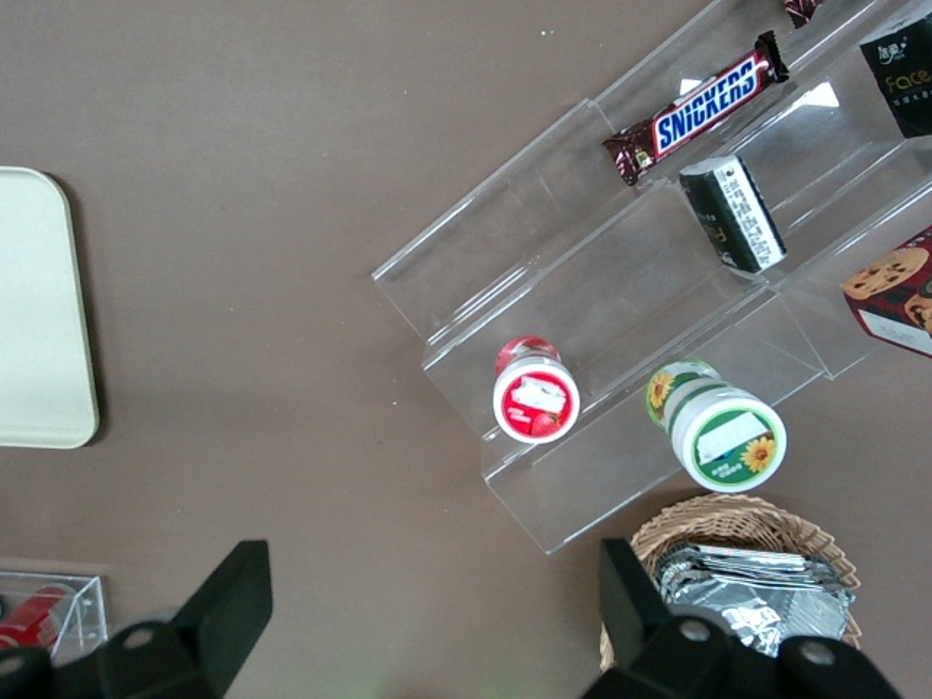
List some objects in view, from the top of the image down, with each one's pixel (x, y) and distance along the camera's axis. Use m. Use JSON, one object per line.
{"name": "chocolate candy bar", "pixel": [645, 143], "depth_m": 0.430}
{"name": "clear plastic bin", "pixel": [554, 192], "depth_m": 0.485}
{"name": "chocolate candy bar", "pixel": [724, 197], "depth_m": 0.348}
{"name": "clear acrylic display stand", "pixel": [554, 245], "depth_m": 0.496}
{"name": "clear plastic bin", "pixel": [650, 275], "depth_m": 0.498}
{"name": "red cookie box", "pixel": [891, 297], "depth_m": 0.312}
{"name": "white plastic tray", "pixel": [47, 395], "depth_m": 0.545}
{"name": "white red round container", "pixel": [535, 396], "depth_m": 0.352}
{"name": "white green round container", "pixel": [727, 439], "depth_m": 0.292}
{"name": "wicker basket", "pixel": [712, 519], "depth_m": 0.530}
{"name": "silver foil package", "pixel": [765, 599], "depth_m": 0.480}
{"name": "red soda can", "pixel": [40, 621], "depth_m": 0.576}
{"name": "clear acrylic display stand", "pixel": [83, 625], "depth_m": 0.606}

